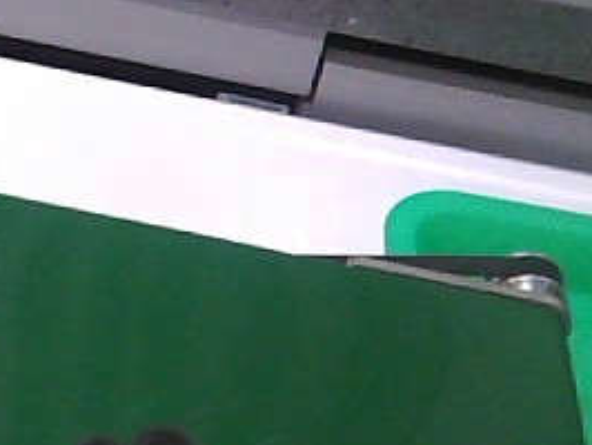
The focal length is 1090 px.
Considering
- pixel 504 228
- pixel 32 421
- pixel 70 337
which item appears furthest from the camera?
pixel 504 228

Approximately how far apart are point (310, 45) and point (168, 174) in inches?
4.04

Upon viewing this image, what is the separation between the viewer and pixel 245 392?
13.40 inches

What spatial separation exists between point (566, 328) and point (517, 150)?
0.701 feet

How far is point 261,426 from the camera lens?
13.08 inches

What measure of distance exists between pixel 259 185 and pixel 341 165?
4.9cm

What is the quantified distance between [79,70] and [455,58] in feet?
0.63

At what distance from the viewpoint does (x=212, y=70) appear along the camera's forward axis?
573 mm

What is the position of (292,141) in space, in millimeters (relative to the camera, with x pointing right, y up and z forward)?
(-2, 41, 561)

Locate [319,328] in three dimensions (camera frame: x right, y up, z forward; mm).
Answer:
(7, -35, 368)

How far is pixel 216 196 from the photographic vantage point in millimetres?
515

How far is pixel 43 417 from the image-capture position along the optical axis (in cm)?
31.5

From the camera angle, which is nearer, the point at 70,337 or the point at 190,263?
the point at 70,337

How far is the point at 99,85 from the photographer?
56.0 centimetres

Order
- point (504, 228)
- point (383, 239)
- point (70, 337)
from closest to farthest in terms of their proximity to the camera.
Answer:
point (70, 337), point (383, 239), point (504, 228)

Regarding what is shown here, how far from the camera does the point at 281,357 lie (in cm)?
35.5

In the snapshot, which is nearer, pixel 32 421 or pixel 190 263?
pixel 32 421

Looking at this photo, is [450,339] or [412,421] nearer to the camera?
[412,421]

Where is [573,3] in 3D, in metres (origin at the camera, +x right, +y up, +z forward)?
(0.124, 0.100, 0.529)

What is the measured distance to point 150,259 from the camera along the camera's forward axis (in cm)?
37.4

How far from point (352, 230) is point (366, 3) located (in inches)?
4.23

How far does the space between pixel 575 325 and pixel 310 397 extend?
7.54 inches

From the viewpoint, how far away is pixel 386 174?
21.95 inches
